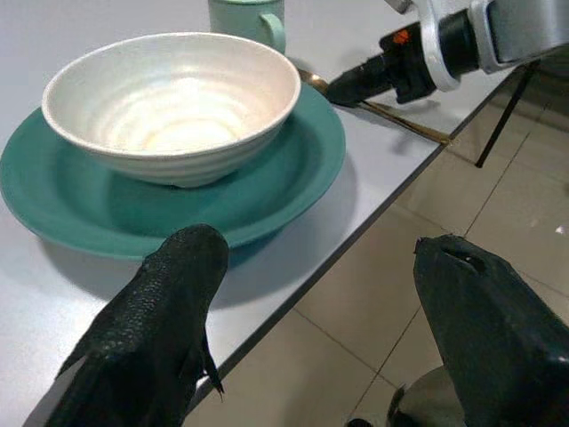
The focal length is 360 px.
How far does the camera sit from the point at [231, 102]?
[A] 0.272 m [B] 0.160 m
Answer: [A] 0.272 m
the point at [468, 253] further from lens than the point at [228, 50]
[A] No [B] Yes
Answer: [A] No
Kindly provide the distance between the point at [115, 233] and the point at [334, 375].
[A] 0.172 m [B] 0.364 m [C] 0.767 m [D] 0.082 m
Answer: [C] 0.767 m
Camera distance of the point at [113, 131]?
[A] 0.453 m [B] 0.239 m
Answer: [B] 0.239 m
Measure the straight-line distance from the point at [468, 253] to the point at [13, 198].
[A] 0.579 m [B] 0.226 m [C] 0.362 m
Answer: [B] 0.226 m
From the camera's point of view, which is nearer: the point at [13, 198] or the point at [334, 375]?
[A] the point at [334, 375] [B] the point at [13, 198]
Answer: [B] the point at [13, 198]
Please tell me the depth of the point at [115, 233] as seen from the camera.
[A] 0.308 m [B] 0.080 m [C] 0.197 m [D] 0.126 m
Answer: [C] 0.197 m
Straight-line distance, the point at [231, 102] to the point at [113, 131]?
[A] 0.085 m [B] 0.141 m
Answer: [A] 0.085 m
